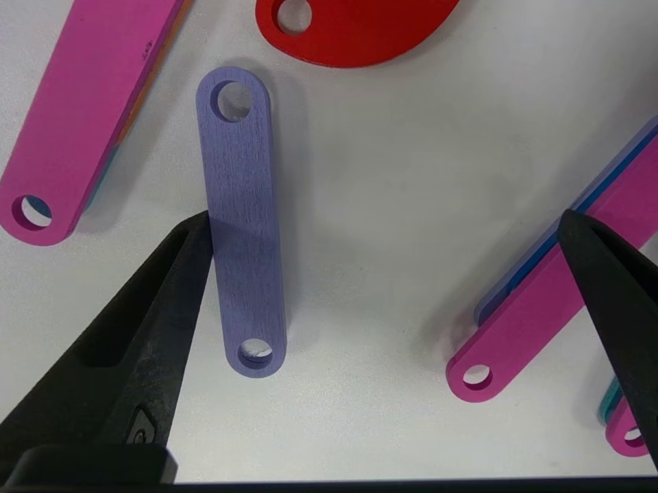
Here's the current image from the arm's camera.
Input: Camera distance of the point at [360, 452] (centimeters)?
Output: Its depth is about 16.0 cm.
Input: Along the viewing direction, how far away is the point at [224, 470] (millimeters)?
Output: Roughly 162 mm from the viewpoint.
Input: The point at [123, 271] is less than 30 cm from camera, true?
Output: Yep
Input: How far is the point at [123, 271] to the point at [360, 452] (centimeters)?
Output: roughly 10.2 cm
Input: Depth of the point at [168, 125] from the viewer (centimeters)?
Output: Depth: 12.4 cm.
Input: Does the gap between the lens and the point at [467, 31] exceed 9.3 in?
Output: Nope
